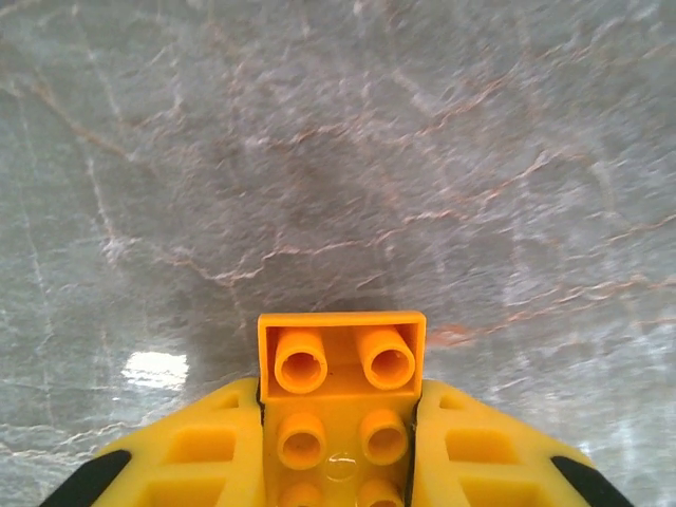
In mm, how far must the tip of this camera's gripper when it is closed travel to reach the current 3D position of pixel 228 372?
29

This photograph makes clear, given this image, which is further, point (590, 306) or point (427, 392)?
point (590, 306)

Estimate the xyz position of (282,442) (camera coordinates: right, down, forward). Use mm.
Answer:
(-8, 30, 67)

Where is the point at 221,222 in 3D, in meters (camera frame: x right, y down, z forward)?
(-0.026, -0.007, 0.095)

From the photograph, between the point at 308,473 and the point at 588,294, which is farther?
the point at 588,294

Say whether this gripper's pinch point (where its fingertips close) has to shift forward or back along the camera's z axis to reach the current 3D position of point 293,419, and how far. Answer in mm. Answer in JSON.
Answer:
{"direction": "back", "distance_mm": 17}

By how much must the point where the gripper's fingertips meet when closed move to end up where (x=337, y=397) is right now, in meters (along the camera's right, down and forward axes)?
(0.000, -0.008, -0.015)

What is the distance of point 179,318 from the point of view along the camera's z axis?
0.098 meters

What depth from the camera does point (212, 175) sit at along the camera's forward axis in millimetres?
93

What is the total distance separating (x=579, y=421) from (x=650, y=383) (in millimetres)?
23

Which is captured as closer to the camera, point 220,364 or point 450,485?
point 450,485

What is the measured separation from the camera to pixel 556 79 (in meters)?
0.099

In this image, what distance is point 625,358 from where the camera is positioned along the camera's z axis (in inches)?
4.57

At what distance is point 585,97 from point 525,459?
86mm

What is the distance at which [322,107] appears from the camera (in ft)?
0.306

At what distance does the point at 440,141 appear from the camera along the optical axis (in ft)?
0.321

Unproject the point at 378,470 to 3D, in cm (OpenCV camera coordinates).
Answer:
(0.9, 4.4, 8.3)

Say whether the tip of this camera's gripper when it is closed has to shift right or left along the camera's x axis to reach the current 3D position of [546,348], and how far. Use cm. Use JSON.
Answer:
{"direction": "right", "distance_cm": 5.7}

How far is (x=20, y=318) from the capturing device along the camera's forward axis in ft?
0.305

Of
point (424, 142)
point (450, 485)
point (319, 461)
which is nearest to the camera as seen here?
point (450, 485)

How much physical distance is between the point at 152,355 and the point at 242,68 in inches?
2.72

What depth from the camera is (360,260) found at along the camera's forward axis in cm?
10.1

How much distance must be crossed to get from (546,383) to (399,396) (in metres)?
0.058

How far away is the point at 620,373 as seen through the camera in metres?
0.117

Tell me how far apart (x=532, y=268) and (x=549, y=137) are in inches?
1.30

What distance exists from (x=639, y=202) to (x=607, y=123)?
0.023 m

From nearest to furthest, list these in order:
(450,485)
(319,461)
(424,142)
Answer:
(450,485), (319,461), (424,142)
